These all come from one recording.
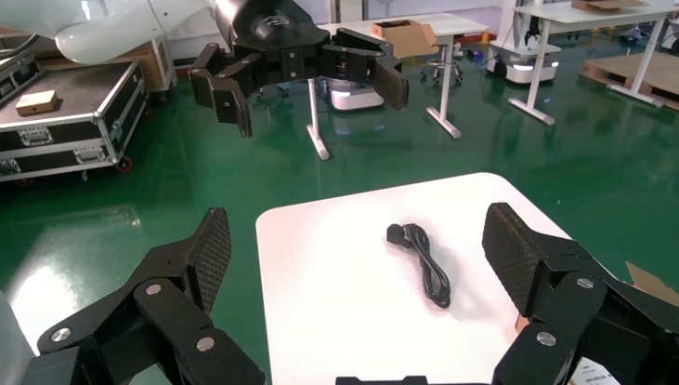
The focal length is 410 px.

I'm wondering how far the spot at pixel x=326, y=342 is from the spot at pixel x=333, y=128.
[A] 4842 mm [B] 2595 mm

B

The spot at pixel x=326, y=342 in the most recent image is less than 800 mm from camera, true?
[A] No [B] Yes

B

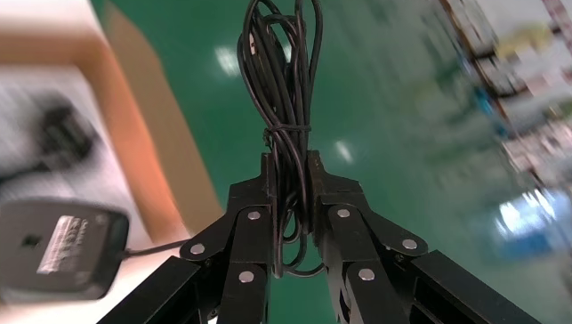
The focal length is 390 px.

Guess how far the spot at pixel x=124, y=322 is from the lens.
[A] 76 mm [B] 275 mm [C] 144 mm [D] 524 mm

A

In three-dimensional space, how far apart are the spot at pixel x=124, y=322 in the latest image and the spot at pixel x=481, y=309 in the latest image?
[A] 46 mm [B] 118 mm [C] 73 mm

C

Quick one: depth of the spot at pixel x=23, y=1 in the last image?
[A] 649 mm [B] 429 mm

B

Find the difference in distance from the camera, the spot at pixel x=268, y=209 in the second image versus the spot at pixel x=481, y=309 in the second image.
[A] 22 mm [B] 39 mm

B

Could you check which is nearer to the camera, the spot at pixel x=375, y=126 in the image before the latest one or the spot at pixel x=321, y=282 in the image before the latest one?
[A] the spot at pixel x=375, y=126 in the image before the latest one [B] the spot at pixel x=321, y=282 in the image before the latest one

B

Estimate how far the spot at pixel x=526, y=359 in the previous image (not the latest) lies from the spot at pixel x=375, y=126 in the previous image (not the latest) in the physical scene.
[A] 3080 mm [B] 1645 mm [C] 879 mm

A

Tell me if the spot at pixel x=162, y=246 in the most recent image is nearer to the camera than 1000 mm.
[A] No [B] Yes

B

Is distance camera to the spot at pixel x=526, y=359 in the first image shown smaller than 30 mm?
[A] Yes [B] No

B

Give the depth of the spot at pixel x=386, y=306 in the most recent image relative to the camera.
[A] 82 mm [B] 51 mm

A

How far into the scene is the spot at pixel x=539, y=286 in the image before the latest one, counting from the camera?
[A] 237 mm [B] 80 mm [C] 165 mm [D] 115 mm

D

